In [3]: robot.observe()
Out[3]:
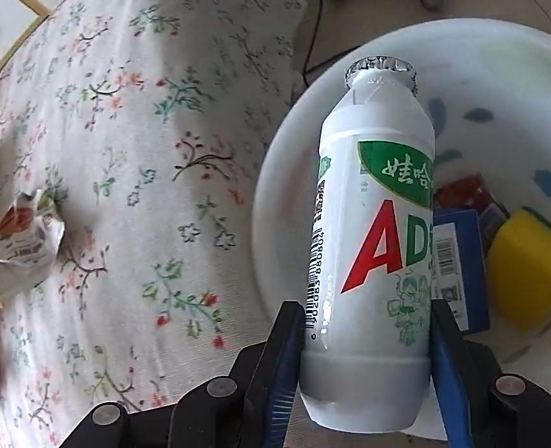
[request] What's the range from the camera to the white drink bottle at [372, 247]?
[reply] about 9.8 cm
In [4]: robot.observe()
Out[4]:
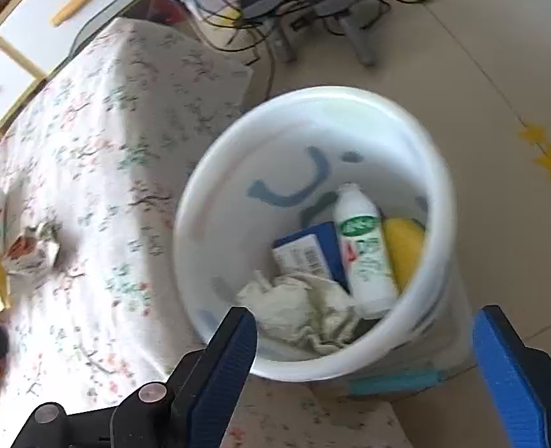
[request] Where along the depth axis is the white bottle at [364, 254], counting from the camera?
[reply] about 30.5 cm
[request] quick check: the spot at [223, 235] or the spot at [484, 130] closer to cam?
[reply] the spot at [223, 235]
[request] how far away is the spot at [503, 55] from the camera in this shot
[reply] about 52.2 cm
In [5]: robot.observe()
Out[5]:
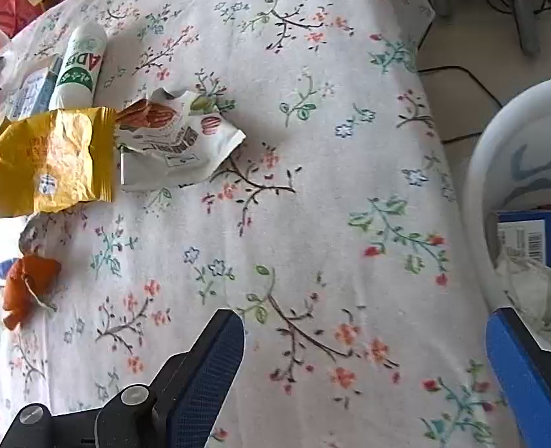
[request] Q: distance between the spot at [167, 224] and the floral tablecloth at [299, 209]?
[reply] about 8.1 cm
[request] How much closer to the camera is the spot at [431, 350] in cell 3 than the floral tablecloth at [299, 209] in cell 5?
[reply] 10.2 cm
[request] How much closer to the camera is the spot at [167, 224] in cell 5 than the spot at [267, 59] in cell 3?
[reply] 16.8 cm
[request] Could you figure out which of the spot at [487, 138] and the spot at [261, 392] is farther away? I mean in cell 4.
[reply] the spot at [487, 138]
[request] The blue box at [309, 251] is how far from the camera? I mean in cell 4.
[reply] about 34.0 cm
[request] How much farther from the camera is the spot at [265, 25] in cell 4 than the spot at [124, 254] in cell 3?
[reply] 48.9 cm
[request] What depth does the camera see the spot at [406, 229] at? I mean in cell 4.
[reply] about 30.9 cm
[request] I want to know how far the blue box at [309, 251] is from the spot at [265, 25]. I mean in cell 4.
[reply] about 53.2 cm
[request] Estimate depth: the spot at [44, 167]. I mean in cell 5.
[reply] about 23.8 cm
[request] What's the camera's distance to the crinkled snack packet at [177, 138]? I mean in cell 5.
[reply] about 23.5 cm
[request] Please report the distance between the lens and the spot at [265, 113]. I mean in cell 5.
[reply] about 22.7 cm
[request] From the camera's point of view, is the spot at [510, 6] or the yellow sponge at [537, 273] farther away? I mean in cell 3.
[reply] the spot at [510, 6]
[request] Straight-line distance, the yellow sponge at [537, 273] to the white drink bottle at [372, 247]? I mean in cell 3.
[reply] about 16.9 cm
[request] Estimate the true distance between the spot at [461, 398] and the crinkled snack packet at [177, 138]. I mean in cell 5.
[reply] about 20.7 cm
